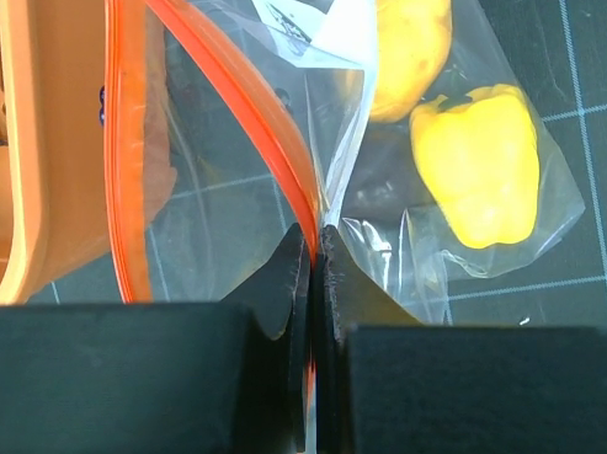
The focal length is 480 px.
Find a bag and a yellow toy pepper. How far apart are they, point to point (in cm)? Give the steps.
Bag: pixel (212, 174), depth ≈ 35.5 cm
Yellow toy pepper: pixel (474, 148), depth ≈ 26.6 cm
Difference in the image plane ≈ 16.5 cm
Depth difference = 35.5 - 26.6 = 8.9 cm
Total distance = √(difference in the image plane² + depth difference²) = √(16.5² + 8.9²) = 18.7 cm
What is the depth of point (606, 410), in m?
0.029
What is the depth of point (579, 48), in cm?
29.2
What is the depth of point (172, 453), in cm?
2.8
